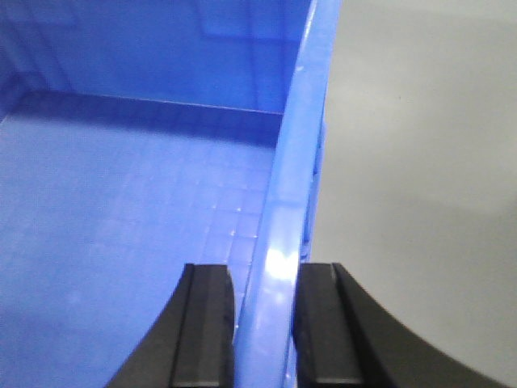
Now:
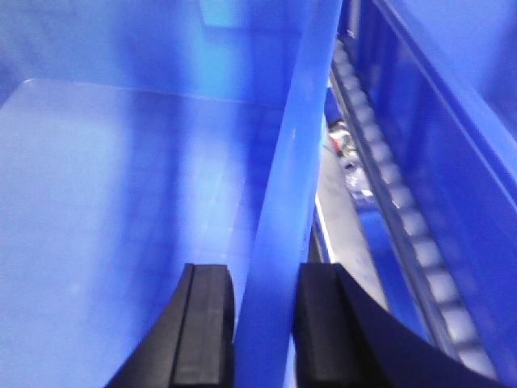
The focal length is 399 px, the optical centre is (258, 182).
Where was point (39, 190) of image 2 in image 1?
[44, 195]
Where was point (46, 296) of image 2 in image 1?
[49, 304]
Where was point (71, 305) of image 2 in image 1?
[75, 313]
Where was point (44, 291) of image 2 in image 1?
[48, 299]
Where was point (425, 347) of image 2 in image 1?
on the gripper
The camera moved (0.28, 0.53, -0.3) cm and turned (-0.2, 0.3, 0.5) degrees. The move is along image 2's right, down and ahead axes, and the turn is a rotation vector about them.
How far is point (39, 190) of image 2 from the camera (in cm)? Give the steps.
Match in image 1: (44, 195)
Lens distortion: small
With the camera's turn undone = (44, 195) rotated by (0.2, -0.3, -0.5) degrees = (41, 196)
Disparity in y = 196 - 190 = 6 px, too small to triangulate
Estimated depth ≈ 34.2 cm
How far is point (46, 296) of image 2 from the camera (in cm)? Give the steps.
Match in image 1: (49, 304)
Lens distortion: small
With the camera's turn undone = (49, 304) rotated by (0.2, -0.3, -0.5) degrees = (48, 305)
Disparity in y = 305 - 296 = 9 px, too small to triangulate
Estimated depth ≈ 28.1 cm
